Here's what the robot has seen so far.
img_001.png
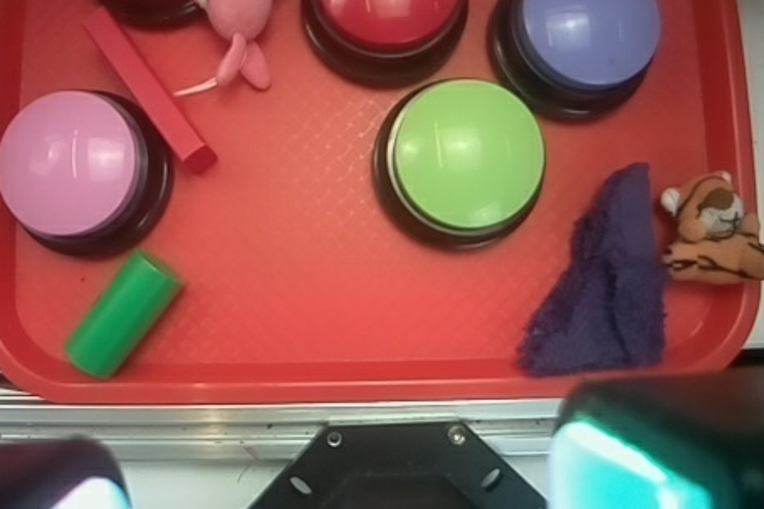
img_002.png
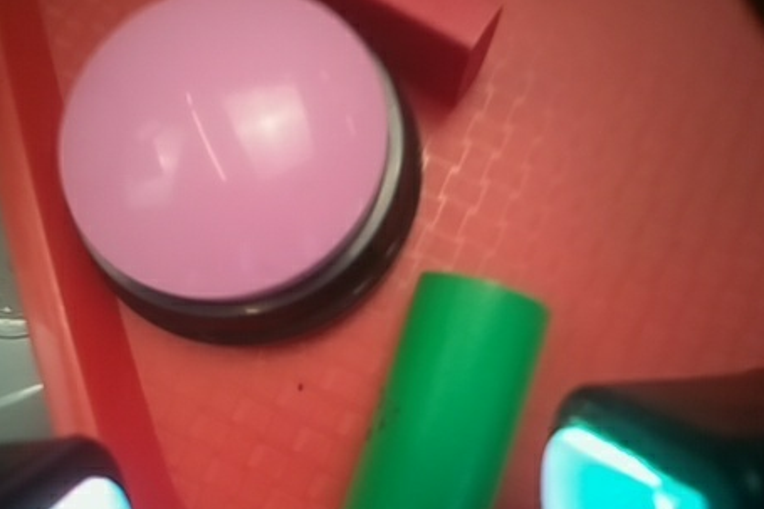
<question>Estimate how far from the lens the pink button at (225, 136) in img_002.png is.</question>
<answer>That's 11.0 centimeters.</answer>
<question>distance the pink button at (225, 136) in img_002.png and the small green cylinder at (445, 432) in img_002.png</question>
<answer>I'd say 7.3 centimeters.</answer>
